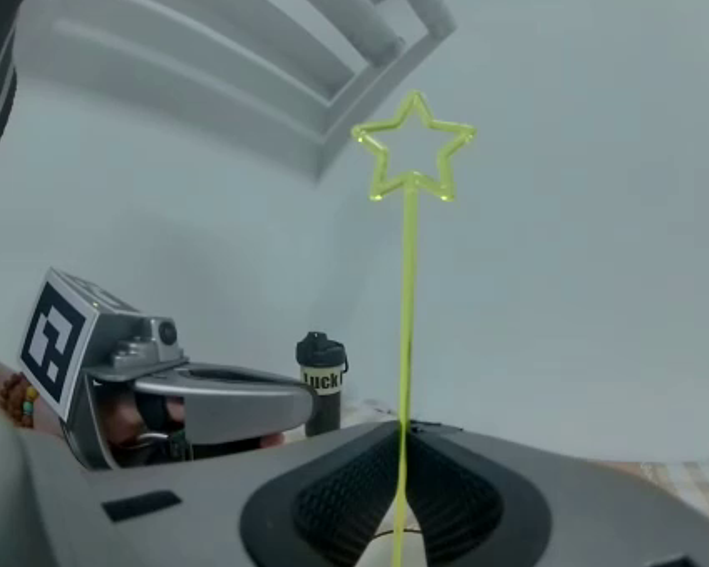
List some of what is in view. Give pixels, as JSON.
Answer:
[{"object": "stick", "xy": [407, 359]}]

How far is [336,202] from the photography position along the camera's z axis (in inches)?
31.24

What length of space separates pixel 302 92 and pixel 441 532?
1.14m

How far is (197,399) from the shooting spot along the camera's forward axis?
115mm

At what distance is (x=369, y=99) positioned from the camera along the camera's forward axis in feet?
2.48

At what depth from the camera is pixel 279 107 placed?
0.78 metres

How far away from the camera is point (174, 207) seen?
0.57 meters

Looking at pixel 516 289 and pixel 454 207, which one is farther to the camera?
pixel 454 207

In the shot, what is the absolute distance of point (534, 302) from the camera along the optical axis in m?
0.38

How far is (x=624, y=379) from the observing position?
0.25m

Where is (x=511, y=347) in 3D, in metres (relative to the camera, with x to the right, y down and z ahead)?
(0.289, 0.119, 0.400)

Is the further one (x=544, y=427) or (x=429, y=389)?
(x=429, y=389)

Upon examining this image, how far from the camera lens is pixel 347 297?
708mm

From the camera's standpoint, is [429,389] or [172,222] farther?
[172,222]

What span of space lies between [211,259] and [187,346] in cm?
22.2

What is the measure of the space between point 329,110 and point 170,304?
0.87m

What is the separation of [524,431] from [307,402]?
17.74 inches

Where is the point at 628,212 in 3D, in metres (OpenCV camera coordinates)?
(0.462, -0.136, 0.274)
